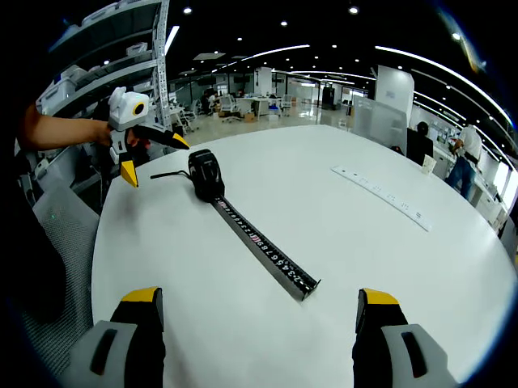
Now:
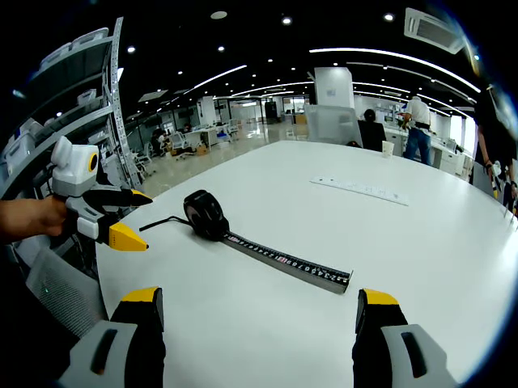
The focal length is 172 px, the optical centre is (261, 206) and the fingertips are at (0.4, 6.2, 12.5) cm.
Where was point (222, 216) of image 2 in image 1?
[220, 178]
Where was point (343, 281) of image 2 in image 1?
[305, 287]
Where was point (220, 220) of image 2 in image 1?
[216, 182]
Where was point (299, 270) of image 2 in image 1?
[266, 256]
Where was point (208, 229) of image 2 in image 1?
[202, 188]
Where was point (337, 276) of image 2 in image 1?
[301, 279]
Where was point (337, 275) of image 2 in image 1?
[302, 278]
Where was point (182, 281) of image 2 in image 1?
[166, 233]
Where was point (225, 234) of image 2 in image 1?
[217, 197]
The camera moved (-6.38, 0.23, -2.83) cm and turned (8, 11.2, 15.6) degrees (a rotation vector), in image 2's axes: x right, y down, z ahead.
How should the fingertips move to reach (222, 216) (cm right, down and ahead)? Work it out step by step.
Match in image 1: (220, 178)
Lens distortion: small
With the camera's turn undone = (220, 178) rotated by (-8, -11.2, -15.6) degrees = (180, 218)
Parallax in x = 180 - 222 = -42 px
Pixels from centre = 180 - 261 = -81 px
Depth = (focal length * move right - pixels from centre * move ahead) / parallax = (172 * (-6.38) - (-81) * (-2.83)) / (-42) = (-1097.36 - 229.23) / (-42) = -1326.59 / (-42) = 31.6 cm
Right of the camera = (x - centre x) * depth / focal length = (222 - 261) * 31.6 / 172 = -7.2 cm
Down from the camera = (y - centre y) * depth / focal length = (216 - 206) * 31.6 / 172 = 1.8 cm
Offset = (right, down, depth) - fingertips = (-7.2, 1.8, 31.6) - (0.4, 6.2, 12.5) = (-7.6, -4.4, 19.1) cm
Is that point where the fingertips would close? no
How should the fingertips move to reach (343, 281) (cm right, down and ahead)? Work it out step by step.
Match in image 1: (305, 287)
Lens distortion: too large to triangulate
Depth: about 18.5 cm
Right of the camera: about 10.5 cm
Down from the camera: about 9.5 cm
Offset = (right, down, depth) - fingertips = (10.5, 9.5, 18.5) - (0.4, 6.2, 12.5) = (10.1, 3.3, 6.0) cm
Is that point where the fingertips would close? no
